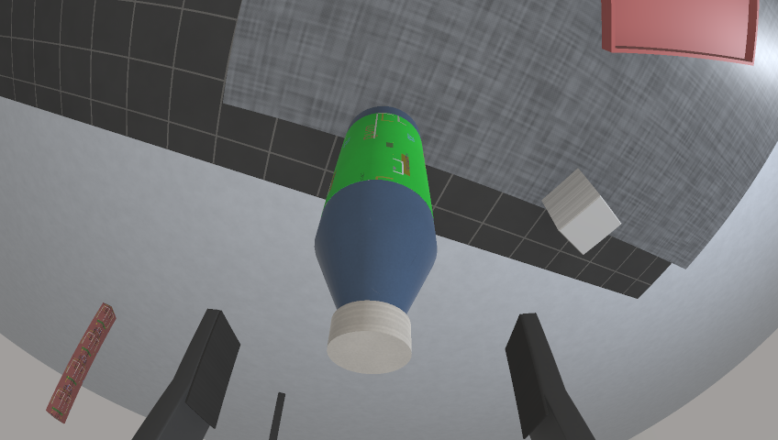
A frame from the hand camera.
Depth-wise, along the approach, the cube lies in front of the fingers by 0.131 meters.
From the hand's current position, the cube is to the right.
In the left-right direction, the bottle is displaced from the claw by 0.002 meters right.
The sideways correction needed to align the end effector with pixel (649,194) is 0.264 meters right.
Laterally, pixel (28,85) lies away from the gripper tips by 0.374 meters left.
The separation between the fingertips and pixel (358,253) measures 0.032 meters.
